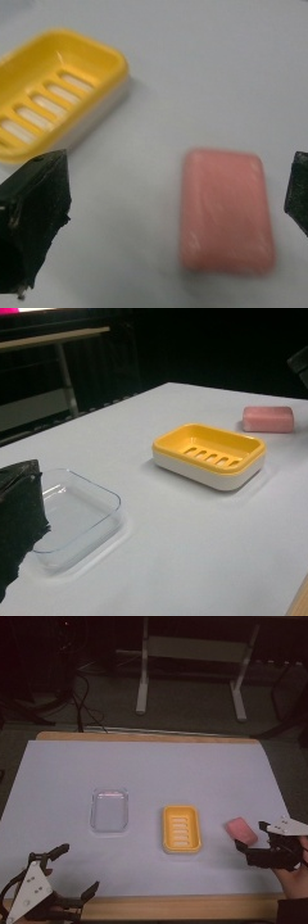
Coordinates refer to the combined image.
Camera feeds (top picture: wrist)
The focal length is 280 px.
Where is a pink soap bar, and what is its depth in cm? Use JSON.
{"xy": [227, 208], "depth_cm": 16.3}
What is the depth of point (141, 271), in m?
0.171
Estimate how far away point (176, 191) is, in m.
0.203
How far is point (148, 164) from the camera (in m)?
0.215
